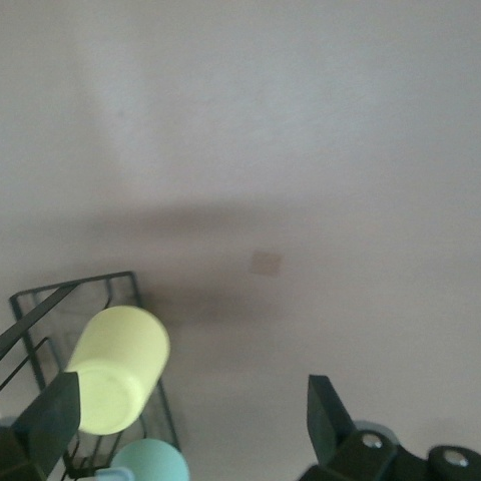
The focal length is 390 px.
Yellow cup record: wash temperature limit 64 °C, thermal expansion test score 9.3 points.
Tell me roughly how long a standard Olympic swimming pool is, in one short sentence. An Olympic swimming pool is 50 metres long.
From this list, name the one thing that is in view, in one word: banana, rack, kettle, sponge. Rack
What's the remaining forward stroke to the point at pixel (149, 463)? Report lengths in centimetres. 15.5 centimetres.
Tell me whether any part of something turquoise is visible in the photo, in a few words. Yes, at the bottom.
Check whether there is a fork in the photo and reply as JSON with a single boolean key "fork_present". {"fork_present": false}
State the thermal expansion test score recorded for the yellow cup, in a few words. 9.3 points
